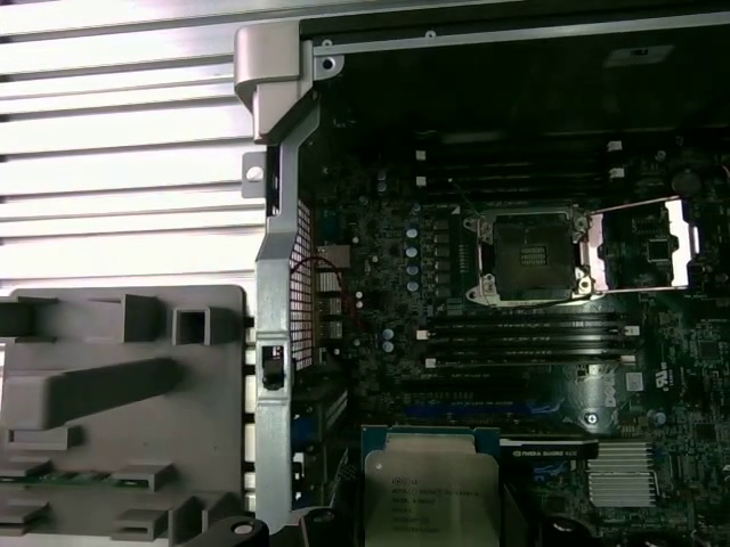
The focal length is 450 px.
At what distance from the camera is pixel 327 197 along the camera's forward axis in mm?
356

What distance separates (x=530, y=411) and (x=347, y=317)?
152 mm

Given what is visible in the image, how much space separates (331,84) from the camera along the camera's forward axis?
0.225 m

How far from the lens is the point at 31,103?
1.397ft

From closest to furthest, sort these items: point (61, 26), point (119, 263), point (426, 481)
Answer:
point (426, 481) < point (119, 263) < point (61, 26)

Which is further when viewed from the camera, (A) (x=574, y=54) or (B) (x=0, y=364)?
(B) (x=0, y=364)

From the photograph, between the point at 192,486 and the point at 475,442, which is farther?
the point at 192,486

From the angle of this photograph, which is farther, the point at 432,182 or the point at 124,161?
the point at 124,161

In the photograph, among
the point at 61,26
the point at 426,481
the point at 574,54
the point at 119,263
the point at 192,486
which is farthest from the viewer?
the point at 61,26

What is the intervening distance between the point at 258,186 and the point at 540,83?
0.556 feet

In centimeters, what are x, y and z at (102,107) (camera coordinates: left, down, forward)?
(24.6, -16.0, 41.6)

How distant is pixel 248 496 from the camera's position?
36.8 cm

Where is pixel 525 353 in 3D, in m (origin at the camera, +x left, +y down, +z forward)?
(-0.119, 0.056, 0.335)

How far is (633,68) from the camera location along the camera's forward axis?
0.240 meters

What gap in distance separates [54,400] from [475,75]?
0.290m

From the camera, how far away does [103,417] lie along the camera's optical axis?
0.380m

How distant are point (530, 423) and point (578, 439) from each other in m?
0.043

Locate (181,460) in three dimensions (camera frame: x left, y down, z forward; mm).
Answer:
(152, 150, 370)

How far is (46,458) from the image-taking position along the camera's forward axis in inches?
15.00

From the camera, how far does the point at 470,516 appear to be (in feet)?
0.426

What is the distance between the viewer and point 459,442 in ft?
0.453

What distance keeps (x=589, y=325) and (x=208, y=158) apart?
1.125 ft

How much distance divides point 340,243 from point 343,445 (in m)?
0.149
